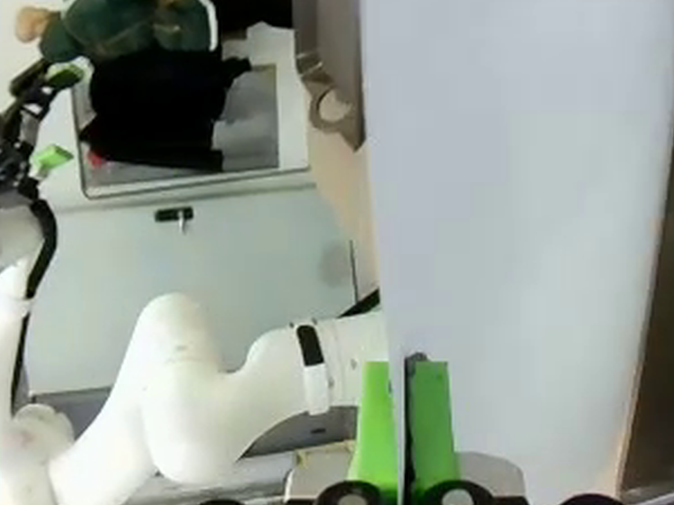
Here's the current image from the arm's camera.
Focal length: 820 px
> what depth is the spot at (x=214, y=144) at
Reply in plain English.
The spot at (x=214, y=144) is at a depth of 441 cm.
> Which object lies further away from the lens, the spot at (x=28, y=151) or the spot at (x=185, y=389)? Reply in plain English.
Measured from the camera, the farther of the spot at (x=28, y=151) and the spot at (x=185, y=389) is the spot at (x=185, y=389).
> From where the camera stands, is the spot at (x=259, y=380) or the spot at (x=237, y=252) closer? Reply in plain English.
In the depth comparison of the spot at (x=259, y=380) and the spot at (x=237, y=252), the closer one is the spot at (x=259, y=380).
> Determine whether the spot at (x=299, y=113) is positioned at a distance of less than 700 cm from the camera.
Yes.
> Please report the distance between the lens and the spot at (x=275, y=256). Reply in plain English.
The depth of the spot at (x=275, y=256) is 488 cm.
